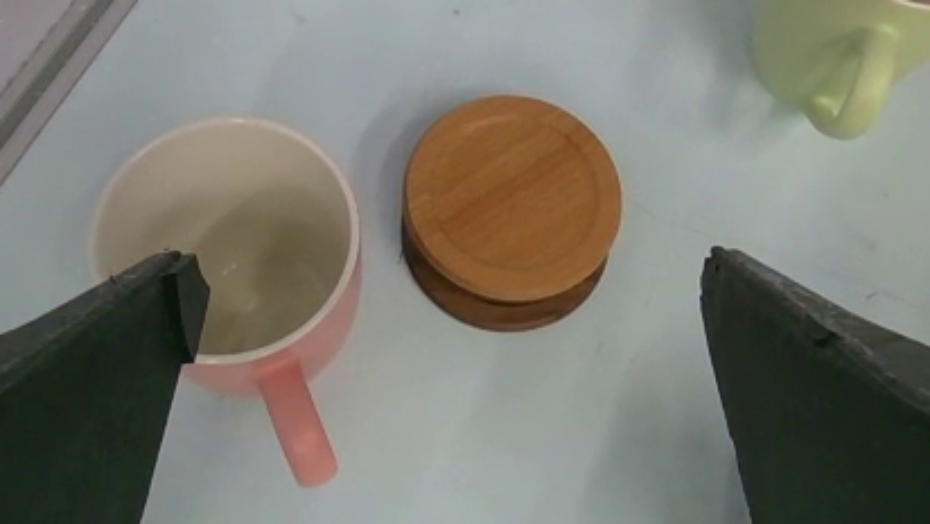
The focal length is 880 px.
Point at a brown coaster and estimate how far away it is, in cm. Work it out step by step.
Location: (515, 195)
Opposite edges: (512, 98), (512, 328)
Size in the image = 328 - 98 = 230 px
True size: about 9.7 cm
Distance = focal length * true size / size in the image = 880 * 9.7 / 230 = 37.1 cm
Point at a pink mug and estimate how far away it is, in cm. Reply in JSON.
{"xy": [244, 195], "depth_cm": 32.0}
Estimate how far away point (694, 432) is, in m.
0.356
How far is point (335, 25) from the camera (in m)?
0.430
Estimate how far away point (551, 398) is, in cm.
35.9
